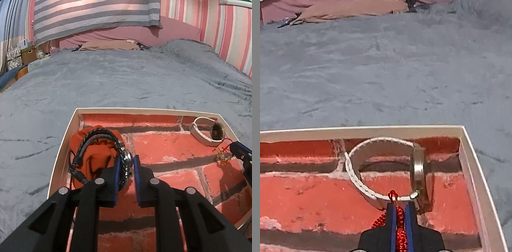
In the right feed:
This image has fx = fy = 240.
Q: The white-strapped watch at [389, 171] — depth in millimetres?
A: 215 millimeters
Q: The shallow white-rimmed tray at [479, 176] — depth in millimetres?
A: 166 millimeters
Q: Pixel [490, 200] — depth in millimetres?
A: 141 millimeters
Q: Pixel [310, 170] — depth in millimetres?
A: 224 millimeters
